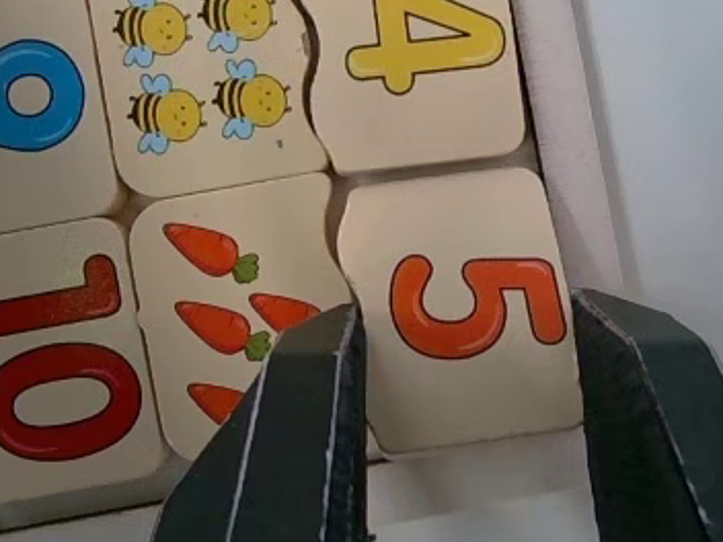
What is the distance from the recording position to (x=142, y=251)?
0.110m

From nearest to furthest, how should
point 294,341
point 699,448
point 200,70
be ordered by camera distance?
point 699,448 → point 294,341 → point 200,70

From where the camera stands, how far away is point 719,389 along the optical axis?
0.072m

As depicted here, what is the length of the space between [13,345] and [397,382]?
53 millimetres

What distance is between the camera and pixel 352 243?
0.108m

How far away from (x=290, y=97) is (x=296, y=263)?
0.89 inches

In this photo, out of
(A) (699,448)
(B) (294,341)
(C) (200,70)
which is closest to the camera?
(A) (699,448)

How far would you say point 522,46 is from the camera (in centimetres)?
11.2

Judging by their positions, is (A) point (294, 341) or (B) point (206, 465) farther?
(A) point (294, 341)

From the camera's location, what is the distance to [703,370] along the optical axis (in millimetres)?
74

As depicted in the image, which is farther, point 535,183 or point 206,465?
point 535,183

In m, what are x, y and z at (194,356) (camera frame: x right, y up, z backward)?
(-0.023, -0.012, -0.110)

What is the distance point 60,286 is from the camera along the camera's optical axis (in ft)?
0.363

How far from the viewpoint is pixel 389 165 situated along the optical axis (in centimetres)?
10.9

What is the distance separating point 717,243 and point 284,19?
69 mm

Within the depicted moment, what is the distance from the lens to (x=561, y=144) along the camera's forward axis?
11.2cm

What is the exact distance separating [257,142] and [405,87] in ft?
0.070

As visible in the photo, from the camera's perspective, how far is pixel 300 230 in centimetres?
11.0

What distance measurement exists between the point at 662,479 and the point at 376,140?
0.059 metres

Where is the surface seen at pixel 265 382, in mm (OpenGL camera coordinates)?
(-9, -11, -78)

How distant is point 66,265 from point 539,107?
6.8 centimetres

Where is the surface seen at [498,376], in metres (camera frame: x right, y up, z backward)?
(0.018, -0.014, -0.107)

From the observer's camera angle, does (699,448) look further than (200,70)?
No
